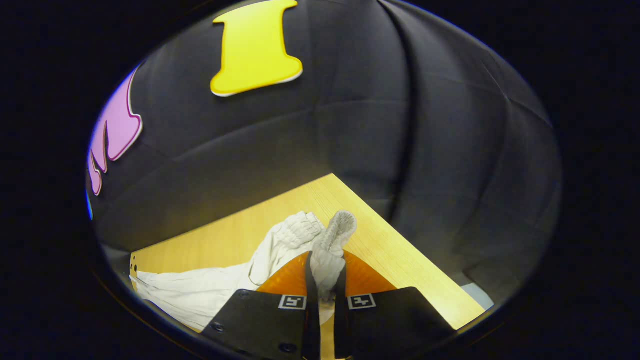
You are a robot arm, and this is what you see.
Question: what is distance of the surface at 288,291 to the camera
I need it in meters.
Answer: 0.065

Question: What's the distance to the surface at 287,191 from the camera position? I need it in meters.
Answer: 0.401

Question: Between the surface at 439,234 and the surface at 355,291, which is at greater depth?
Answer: surface at 439,234

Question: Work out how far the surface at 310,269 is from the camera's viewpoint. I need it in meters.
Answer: 0.092

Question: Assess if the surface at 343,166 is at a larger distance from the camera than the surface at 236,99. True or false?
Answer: true

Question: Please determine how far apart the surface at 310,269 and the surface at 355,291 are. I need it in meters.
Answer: 0.037

